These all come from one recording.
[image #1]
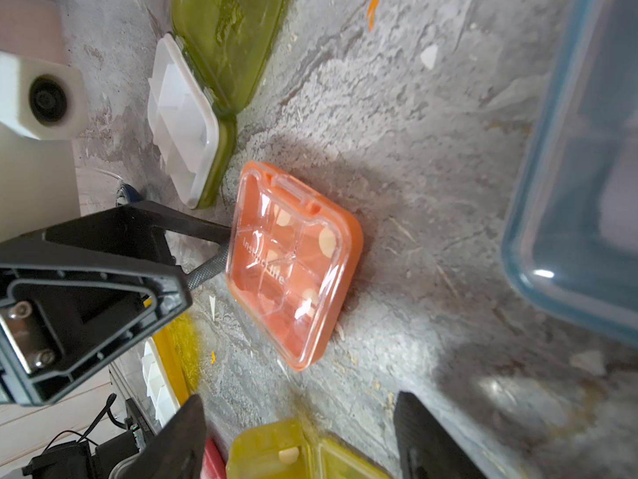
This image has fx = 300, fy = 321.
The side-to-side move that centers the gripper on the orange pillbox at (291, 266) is 0.7 cm to the left.
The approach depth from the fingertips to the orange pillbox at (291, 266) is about 5.0 cm.
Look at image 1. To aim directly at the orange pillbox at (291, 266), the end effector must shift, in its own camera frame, up.
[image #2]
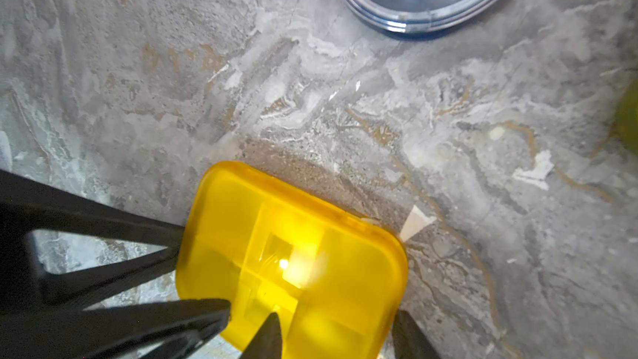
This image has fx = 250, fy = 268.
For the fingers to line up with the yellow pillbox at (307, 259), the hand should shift 1.4 cm to the left.
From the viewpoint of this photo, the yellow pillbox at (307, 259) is 10.0 cm away.
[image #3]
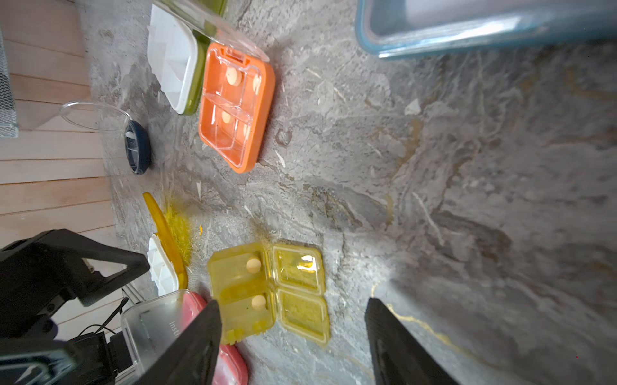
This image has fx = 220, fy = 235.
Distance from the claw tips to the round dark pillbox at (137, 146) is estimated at 31.8 cm.
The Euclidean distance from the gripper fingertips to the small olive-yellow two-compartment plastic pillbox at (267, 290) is 7.1 cm.
